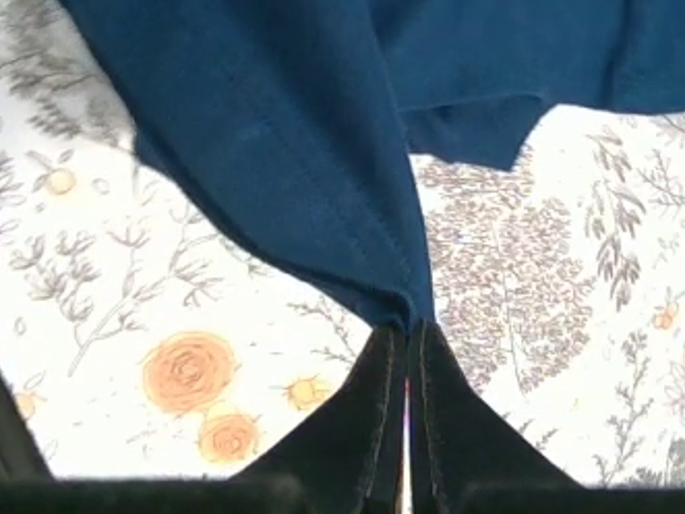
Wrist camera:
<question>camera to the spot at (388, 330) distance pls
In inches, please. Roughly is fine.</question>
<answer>5 in</answer>
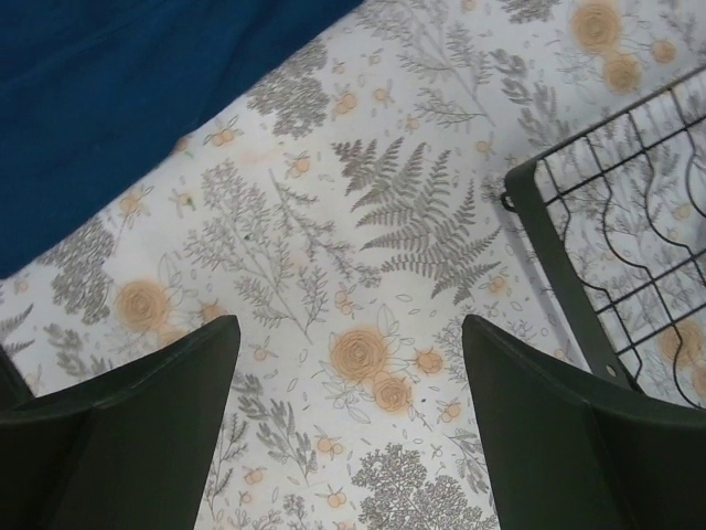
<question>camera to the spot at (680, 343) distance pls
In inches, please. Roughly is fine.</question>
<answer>14 in</answer>
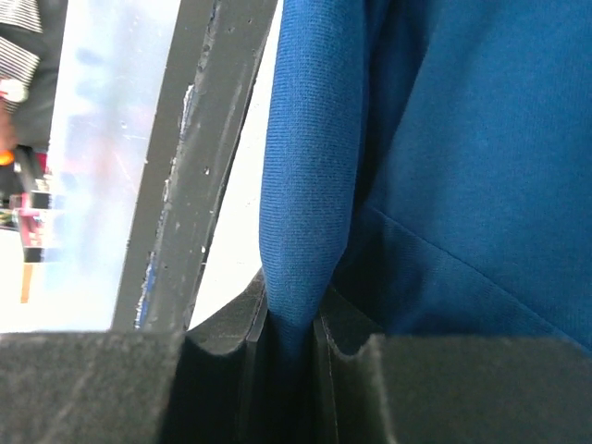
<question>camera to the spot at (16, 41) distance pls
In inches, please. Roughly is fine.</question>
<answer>27 in</answer>
